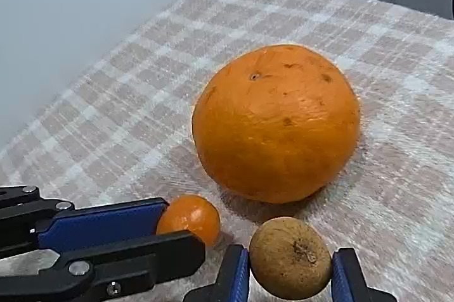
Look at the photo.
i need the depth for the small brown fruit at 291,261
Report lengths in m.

0.11 metres

